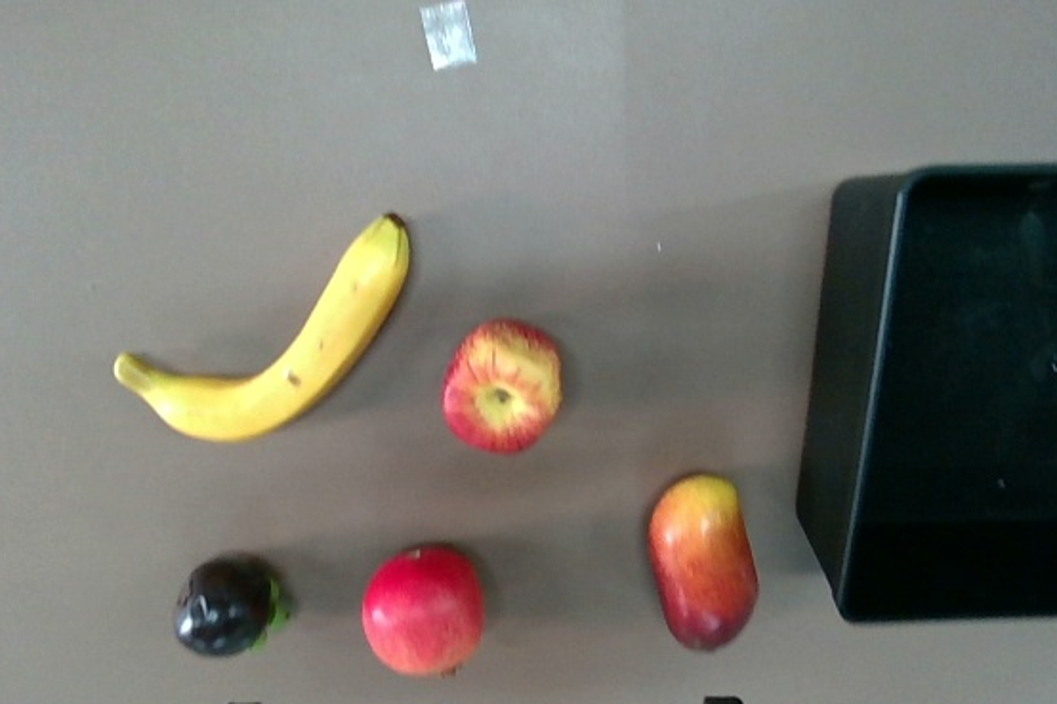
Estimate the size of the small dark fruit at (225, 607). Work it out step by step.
Real size ≈ 7.6 cm
Edges: (176, 607), (292, 607)
Apparent size = 292 − 176 = 116 px
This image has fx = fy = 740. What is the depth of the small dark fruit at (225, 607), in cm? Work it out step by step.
Depth = focal length × real size ÷ apparent size = 740 × 7.6 ÷ 116 = 48.5 cm
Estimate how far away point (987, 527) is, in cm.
49.2
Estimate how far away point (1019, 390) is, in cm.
46.3
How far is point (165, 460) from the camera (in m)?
0.475
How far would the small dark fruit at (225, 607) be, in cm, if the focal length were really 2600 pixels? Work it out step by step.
Depth = focal length × real size ÷ apparent size = 2600 × 7.6 ÷ 116 = 170.3 cm
